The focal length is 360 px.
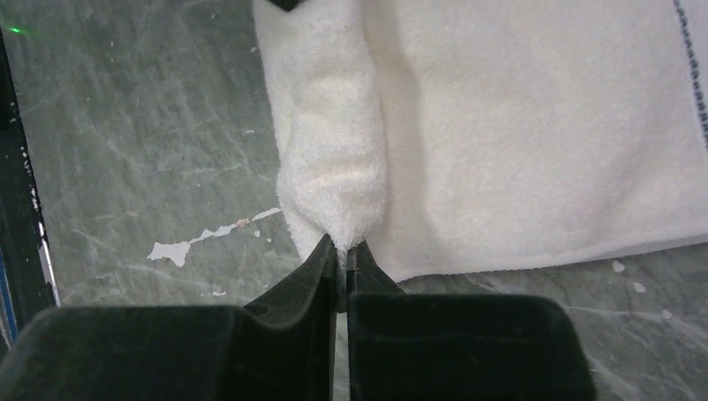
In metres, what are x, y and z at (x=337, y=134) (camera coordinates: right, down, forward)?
(-0.009, -0.026, 0.145)

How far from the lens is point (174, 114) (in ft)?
0.76

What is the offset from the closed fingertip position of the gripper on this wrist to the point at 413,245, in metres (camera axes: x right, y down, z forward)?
(0.029, 0.002, 0.012)

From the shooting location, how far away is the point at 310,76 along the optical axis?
0.15 metres

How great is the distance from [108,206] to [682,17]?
325 mm

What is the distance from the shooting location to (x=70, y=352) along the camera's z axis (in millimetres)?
31

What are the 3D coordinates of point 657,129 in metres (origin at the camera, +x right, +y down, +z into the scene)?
(0.103, -0.024, 0.124)

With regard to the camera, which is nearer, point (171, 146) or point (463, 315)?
point (463, 315)

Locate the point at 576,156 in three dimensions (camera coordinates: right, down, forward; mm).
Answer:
(80, -16, 133)

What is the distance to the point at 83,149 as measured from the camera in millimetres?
264

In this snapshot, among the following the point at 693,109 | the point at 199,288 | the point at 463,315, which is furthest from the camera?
the point at 199,288

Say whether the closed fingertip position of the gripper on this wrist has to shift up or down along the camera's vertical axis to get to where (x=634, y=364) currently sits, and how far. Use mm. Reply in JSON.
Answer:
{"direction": "down", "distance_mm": 48}

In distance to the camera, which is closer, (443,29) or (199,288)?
(443,29)

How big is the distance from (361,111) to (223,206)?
0.384 feet

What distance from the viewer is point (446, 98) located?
153 millimetres

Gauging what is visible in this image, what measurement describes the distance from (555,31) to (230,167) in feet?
0.58

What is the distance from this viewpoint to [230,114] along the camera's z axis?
21.4 centimetres

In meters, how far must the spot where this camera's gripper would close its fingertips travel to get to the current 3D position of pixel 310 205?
0.02

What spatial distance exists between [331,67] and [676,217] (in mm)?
137

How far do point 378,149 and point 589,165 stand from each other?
0.255ft

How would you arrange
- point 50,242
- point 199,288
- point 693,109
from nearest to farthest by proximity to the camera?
point 693,109 → point 199,288 → point 50,242

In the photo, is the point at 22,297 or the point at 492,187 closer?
the point at 492,187

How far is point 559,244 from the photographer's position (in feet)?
0.45

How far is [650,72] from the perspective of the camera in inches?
4.89

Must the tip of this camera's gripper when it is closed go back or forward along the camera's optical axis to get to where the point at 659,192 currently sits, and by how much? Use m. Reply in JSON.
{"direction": "back", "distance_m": 0.023}

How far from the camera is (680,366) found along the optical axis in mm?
140
